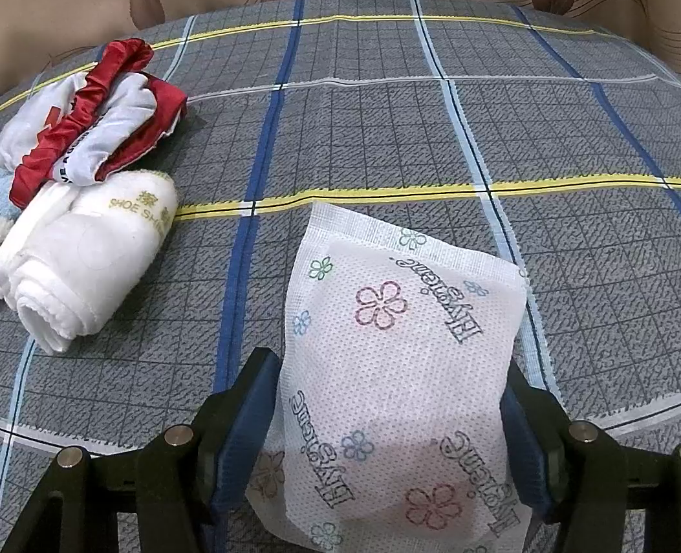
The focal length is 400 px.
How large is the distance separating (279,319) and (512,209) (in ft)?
0.34

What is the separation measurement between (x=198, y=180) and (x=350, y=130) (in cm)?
8.2

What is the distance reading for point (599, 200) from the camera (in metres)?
0.15

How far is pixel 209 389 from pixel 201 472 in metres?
0.06

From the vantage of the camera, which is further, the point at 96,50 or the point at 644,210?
the point at 96,50

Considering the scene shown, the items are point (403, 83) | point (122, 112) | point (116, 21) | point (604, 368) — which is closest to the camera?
point (604, 368)

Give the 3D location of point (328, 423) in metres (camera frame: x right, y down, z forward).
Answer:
(-0.003, 0.035, 0.090)

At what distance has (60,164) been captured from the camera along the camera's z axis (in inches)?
5.55

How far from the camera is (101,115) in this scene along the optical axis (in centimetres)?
16.1

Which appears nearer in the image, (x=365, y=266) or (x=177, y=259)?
(x=365, y=266)

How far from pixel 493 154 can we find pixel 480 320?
0.363 ft

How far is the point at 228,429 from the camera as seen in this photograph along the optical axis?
7.8 cm

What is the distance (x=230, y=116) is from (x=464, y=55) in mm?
166

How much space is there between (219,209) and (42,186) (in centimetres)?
9.0

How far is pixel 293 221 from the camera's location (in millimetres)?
160

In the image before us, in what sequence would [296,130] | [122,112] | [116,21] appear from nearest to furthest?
[122,112] < [296,130] < [116,21]

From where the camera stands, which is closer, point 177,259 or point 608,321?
point 608,321

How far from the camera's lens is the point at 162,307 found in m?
0.14

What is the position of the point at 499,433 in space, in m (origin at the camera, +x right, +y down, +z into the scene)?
(0.037, 0.038, 0.083)

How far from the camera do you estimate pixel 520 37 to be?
25.7 cm

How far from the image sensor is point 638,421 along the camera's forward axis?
93mm

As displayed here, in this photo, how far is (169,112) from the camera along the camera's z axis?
0.19 m

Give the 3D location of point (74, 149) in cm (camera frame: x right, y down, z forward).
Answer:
(-12.2, -5.4, 14.3)
